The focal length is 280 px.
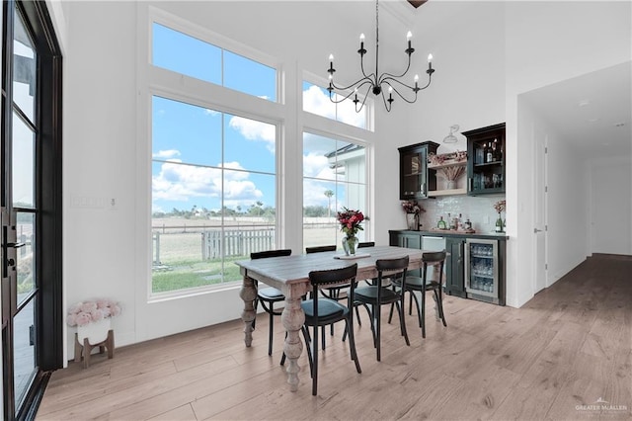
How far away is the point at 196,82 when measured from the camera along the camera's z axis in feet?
9.85

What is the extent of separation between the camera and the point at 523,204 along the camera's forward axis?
385 centimetres

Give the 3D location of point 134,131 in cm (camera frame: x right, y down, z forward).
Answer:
(-171, -74, 267)

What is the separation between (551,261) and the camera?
15.9 feet

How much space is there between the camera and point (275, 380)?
2.05m

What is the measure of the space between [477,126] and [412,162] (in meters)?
1.10

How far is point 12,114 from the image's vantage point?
1479 mm

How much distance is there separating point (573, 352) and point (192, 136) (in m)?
4.16

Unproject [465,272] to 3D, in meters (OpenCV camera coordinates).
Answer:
(2.12, 0.88, 4.02)

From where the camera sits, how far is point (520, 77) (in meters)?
3.60

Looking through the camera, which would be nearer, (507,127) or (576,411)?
(576,411)

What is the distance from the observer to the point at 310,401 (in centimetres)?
182

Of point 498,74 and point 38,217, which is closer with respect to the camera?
point 38,217

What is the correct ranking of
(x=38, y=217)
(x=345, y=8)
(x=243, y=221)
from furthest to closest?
(x=345, y=8), (x=243, y=221), (x=38, y=217)

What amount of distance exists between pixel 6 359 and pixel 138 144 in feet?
6.18

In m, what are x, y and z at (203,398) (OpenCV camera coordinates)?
(-0.74, 1.24, 1.86)

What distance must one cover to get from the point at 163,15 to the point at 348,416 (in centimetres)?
384

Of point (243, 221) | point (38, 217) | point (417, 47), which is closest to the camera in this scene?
point (38, 217)

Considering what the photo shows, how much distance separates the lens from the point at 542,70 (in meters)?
3.40

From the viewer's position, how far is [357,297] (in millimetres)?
2604

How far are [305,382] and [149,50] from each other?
3.31 metres

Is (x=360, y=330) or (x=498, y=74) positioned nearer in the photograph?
(x=360, y=330)

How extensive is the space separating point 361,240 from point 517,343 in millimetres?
2520
